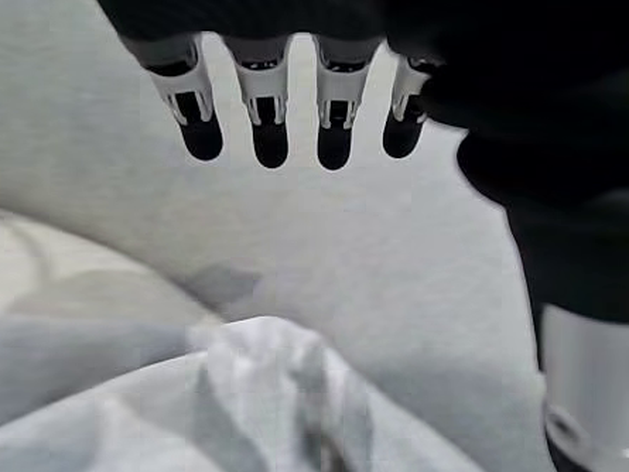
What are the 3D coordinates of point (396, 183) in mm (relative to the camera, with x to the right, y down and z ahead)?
(47, -30, 252)

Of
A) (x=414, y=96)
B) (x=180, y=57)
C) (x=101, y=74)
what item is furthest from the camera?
(x=101, y=74)

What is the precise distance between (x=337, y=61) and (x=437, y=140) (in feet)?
0.416

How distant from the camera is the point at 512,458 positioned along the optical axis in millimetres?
240

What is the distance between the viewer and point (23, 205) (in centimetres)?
25.3

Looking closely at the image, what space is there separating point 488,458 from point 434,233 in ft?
0.432

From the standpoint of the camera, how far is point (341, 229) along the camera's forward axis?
26.4 cm

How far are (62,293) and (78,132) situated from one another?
0.277 ft

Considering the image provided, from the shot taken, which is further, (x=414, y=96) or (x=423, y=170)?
(x=423, y=170)

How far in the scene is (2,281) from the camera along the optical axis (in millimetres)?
201

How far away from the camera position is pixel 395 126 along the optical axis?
159mm

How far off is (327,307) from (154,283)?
10.2 centimetres

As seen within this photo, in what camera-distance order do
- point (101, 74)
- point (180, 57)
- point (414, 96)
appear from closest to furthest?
point (180, 57) < point (414, 96) < point (101, 74)

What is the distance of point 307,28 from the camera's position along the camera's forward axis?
0.086 meters

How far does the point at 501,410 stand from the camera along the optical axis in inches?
9.57

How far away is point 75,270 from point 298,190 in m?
0.125

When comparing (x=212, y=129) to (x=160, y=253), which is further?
(x=160, y=253)

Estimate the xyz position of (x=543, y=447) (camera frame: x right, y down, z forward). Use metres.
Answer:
(0.127, 0.117, 0.235)

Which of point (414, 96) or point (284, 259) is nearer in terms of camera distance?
point (414, 96)

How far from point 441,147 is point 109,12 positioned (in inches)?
7.63

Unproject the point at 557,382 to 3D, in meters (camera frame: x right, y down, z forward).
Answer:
(0.049, 0.029, 0.085)

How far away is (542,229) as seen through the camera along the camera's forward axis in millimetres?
66

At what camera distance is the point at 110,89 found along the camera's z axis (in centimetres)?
22.9
